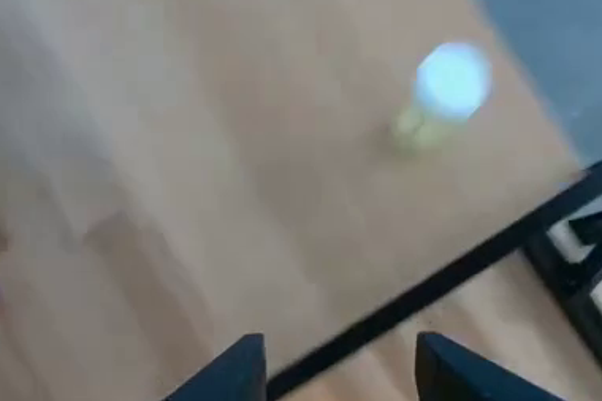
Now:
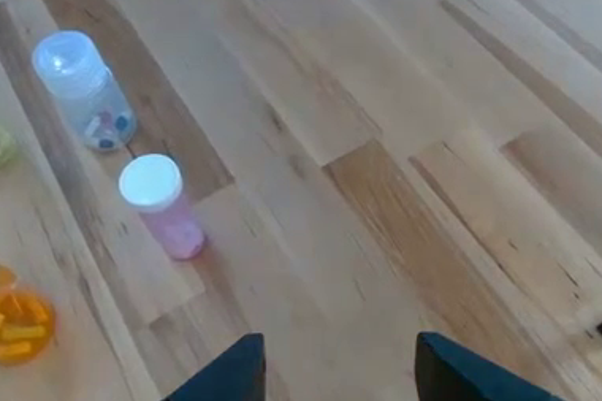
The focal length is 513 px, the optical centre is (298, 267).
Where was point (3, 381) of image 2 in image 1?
out of view
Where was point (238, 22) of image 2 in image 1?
[14, 79]
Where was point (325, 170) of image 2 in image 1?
[86, 233]
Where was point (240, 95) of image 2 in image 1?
[17, 160]
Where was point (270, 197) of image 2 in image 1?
[43, 256]
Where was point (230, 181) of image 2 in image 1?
[12, 242]
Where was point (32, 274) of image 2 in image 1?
out of view
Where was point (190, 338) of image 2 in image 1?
out of view
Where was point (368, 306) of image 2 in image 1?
[113, 342]
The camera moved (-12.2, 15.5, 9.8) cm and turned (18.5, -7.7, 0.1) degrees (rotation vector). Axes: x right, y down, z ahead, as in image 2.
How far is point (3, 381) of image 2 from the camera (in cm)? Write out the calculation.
Same point in image 1: out of view, so can't triangulate
Depth ≈ 25.1 cm
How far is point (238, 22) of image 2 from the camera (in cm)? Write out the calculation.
Same point in image 1: (14, 79)
Lens distortion: small
With the camera's turn undone = (14, 79) rotated by (-18.5, 7.7, -0.1) degrees = (112, 259)
Parallax in y = 259 - 22 = 237 px
Pixels from centre = 259 - 267 = -8 px
Depth = (focal length · move down - pixels from centre · move ahead) / parallax = (513 · 15.5 - (-8) · 9.8) / 237 = (7951.5 - (-78.4)) / 237 = 8029.9 / 237 = 33.9 cm
